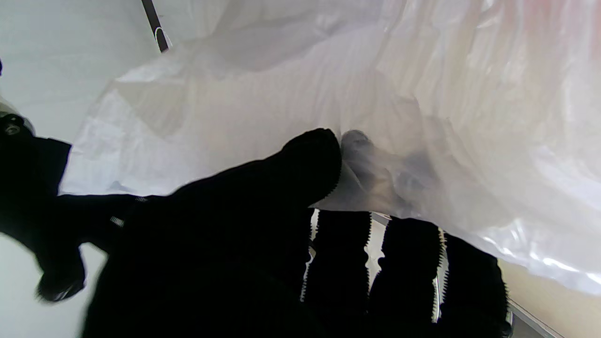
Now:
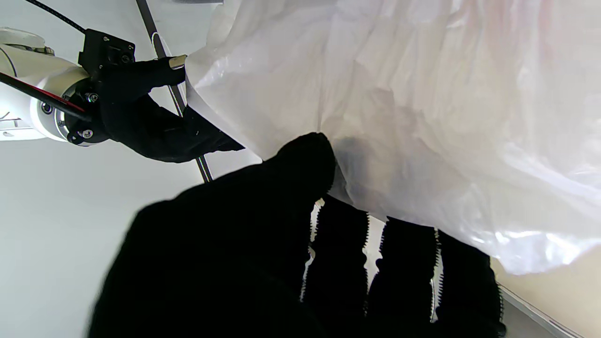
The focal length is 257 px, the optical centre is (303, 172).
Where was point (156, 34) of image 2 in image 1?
[159, 28]
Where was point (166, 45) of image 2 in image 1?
[170, 40]
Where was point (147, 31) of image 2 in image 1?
[150, 26]
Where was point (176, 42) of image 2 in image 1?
[180, 37]
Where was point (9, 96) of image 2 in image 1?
out of view
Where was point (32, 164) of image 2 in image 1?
hidden
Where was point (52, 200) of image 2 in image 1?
hidden
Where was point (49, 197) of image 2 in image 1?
hidden
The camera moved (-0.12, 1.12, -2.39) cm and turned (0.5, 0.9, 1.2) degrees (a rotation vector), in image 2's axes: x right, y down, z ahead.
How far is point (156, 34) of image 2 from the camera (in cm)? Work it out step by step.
Same point in image 1: (159, 28)
Lens distortion: small
With the camera's turn undone = (159, 28) rotated by (-0.5, -0.9, -1.2) degrees = (151, 33)
Parallax in x = 151 - 156 = -5 px, too small to triangulate
Depth by eye: about 102.9 cm
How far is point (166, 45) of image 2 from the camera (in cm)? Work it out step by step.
Same point in image 1: (170, 40)
Lens distortion: small
With the camera's turn undone = (170, 40) rotated by (-0.5, -0.9, -1.2) degrees = (163, 45)
Parallax in x = 163 - 166 = -3 px, too small to triangulate
Depth by eye: about 107.1 cm
